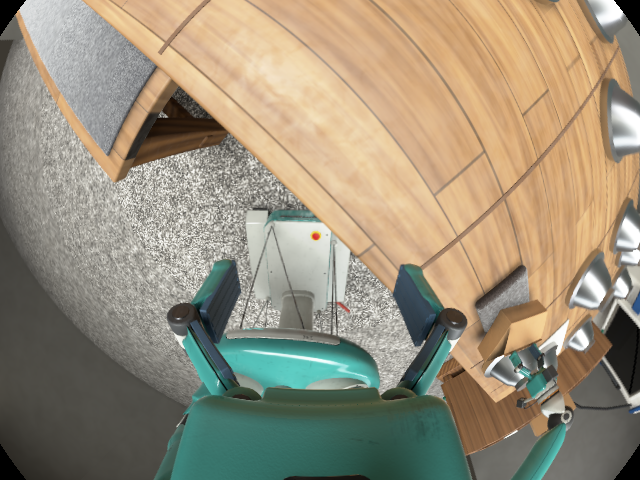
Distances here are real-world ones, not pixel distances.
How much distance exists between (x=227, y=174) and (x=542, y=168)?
1.23m

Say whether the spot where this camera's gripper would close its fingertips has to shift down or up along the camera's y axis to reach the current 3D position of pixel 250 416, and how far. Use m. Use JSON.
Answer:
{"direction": "down", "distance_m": 0.018}

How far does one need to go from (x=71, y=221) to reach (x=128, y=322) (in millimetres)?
1142

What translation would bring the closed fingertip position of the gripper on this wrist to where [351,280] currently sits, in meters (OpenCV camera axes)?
(0.194, 0.225, 1.244)

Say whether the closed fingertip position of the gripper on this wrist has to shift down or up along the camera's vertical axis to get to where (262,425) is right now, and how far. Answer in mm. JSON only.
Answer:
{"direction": "down", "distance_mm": 19}

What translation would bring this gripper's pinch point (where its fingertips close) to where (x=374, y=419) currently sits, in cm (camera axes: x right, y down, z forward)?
(1.4, 1.9, -9.3)

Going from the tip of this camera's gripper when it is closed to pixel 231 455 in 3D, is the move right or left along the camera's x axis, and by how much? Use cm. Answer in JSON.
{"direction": "left", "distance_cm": 1.8}

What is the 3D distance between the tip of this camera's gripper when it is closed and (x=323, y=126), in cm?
24.0

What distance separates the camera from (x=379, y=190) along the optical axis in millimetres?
335

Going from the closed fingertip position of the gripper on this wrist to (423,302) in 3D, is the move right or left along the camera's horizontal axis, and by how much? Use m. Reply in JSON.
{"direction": "right", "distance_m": 0.051}

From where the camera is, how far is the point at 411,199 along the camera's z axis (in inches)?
13.46

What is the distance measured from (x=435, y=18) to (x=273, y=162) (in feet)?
1.17

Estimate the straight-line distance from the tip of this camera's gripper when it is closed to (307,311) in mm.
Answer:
931

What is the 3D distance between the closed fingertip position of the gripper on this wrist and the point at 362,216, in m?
0.24

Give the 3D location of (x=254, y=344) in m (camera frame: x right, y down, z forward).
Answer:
(-0.145, 0.231, 0.455)

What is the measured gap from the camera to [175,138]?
545 millimetres

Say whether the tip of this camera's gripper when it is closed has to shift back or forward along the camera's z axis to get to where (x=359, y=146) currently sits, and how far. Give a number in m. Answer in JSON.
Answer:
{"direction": "forward", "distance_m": 0.171}

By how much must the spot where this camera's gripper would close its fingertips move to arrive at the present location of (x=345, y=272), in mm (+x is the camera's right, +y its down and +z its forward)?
(132, 144, 1028)

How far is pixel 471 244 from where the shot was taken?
1.254 feet

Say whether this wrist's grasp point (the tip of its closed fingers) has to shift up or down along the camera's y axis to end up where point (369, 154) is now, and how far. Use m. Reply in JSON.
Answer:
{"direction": "up", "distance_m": 0.147}
